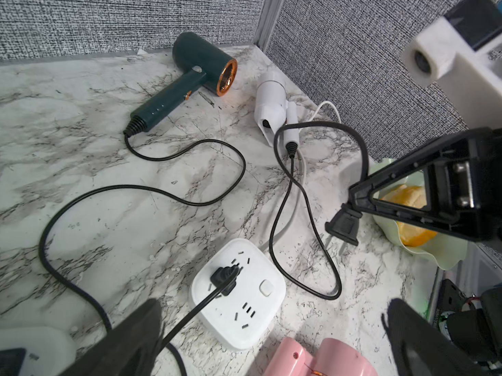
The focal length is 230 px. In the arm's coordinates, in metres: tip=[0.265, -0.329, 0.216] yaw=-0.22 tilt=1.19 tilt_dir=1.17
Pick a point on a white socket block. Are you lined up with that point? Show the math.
White socket block: at (219, 320)
Going straight down, the gripper lands at: (193, 352)
Offset right in the image ≈ 0.017 m
Offset up in the image ≈ 0.024 m
Image right, in the arm's axes = (cos(yaw), sin(yaw)) = (cos(-0.22), sin(-0.22)) = (0.976, -0.218)
Image up, in the arm's axes = (-sin(yaw), cos(yaw)) = (0.218, 0.976)
Move = offset right * image right + offset up * image up = 0.017 * (0.976, -0.218) + 0.024 * (0.218, 0.976) = (0.022, 0.020) m
Target = tip + move = (0.265, -0.329) + (0.022, 0.020) = (0.287, -0.309) m
Length of the move = sqrt(0.022^2 + 0.020^2) = 0.030 m
Lined up (within 0.02 m)? 0.030 >= 0.02, so no
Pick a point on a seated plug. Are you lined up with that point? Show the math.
Seated plug: at (223, 275)
Going straight down, the gripper lands at: (193, 352)
Offset right in the image ≈ 0.012 m
Offset up in the image ≈ 0.058 m
Image right, in the arm's axes = (cos(yaw), sin(yaw)) = (cos(-0.22), sin(-0.22)) = (0.976, -0.218)
Image up, in the arm's axes = (-sin(yaw), cos(yaw)) = (0.218, 0.976)
Move = offset right * image right + offset up * image up = 0.012 * (0.976, -0.218) + 0.058 * (0.218, 0.976) = (0.024, 0.054) m
Target = tip + move = (0.265, -0.329) + (0.024, 0.054) = (0.289, -0.275) m
Length of the move = sqrt(0.024^2 + 0.054^2) = 0.059 m
Lined up (within 0.02 m)? 0.059 >= 0.02, so no
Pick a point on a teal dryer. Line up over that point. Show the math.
Teal dryer: at (197, 63)
Going straight down, the gripper lands at: (193, 352)
Offset right in the image ≈ -0.084 m
Offset up in the image ≈ 0.406 m
Image right, in the arm's axes = (cos(yaw), sin(yaw)) = (cos(-0.22), sin(-0.22)) = (0.976, -0.218)
Image up, in the arm's axes = (-sin(yaw), cos(yaw)) = (0.218, 0.976)
Move = offset right * image right + offset up * image up = -0.084 * (0.976, -0.218) + 0.406 * (0.218, 0.976) = (0.007, 0.415) m
Target = tip + move = (0.265, -0.329) + (0.007, 0.415) = (0.272, 0.086) m
Length of the move = sqrt(0.007^2 + 0.415^2) = 0.415 m
Already lined up (within 0.02 m)? 0.415 >= 0.02, so no
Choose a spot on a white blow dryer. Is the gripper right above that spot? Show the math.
White blow dryer: at (271, 112)
Going straight down, the gripper lands at: (193, 352)
Offset right in the image ≈ 0.063 m
Offset up in the image ≈ 0.332 m
Image right, in the arm's axes = (cos(yaw), sin(yaw)) = (cos(-0.22), sin(-0.22)) = (0.976, -0.218)
Image up, in the arm's axes = (-sin(yaw), cos(yaw)) = (0.218, 0.976)
Move = offset right * image right + offset up * image up = 0.063 * (0.976, -0.218) + 0.332 * (0.218, 0.976) = (0.134, 0.310) m
Target = tip + move = (0.265, -0.329) + (0.134, 0.310) = (0.399, -0.019) m
Length of the move = sqrt(0.134^2 + 0.310^2) = 0.338 m
Lined up (within 0.02 m)? 0.338 >= 0.02, so no
